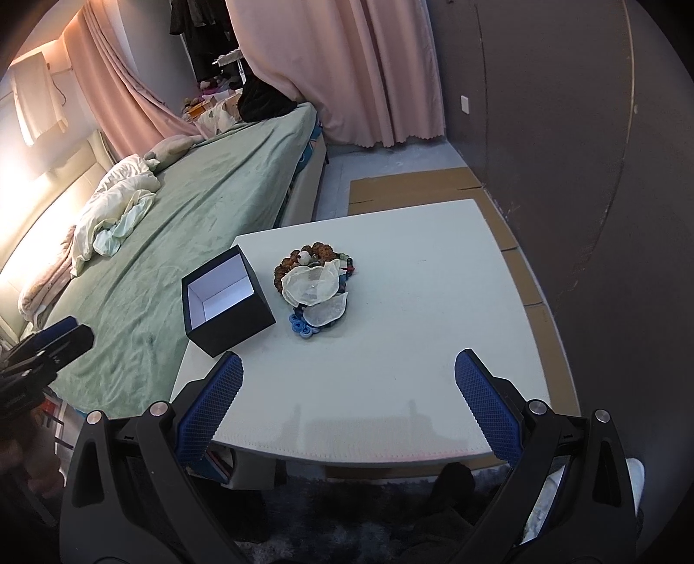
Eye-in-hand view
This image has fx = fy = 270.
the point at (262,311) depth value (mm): 315
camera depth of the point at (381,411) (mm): 230
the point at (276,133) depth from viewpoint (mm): 1020
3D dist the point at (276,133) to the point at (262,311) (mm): 997
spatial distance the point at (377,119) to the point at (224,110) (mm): 1092
